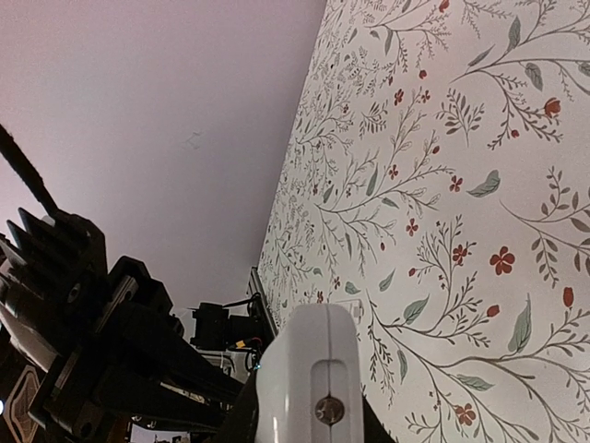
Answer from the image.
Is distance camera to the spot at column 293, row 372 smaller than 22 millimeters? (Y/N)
N
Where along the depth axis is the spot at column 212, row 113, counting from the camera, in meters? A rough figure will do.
It's roughly 0.66 meters from the lens.
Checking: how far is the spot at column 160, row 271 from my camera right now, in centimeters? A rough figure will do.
Looks like 73 centimeters.
